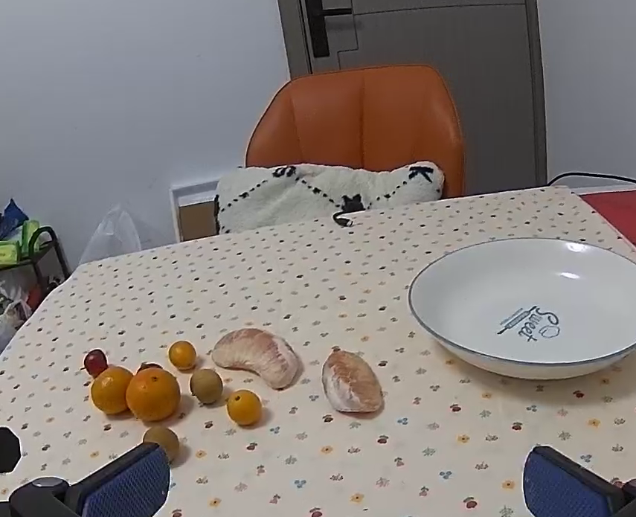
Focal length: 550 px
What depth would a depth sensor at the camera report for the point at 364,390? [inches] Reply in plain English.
Estimated at 15.0 in.
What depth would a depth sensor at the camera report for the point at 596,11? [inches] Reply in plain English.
Estimated at 52.8 in.
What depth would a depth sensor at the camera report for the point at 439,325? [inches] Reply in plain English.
Estimated at 17.2 in.
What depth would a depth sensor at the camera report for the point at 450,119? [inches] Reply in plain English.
Estimated at 41.1 in.
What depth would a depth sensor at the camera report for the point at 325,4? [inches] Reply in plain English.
Estimated at 68.9 in.
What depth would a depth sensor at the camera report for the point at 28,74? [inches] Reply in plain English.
Estimated at 71.3 in.
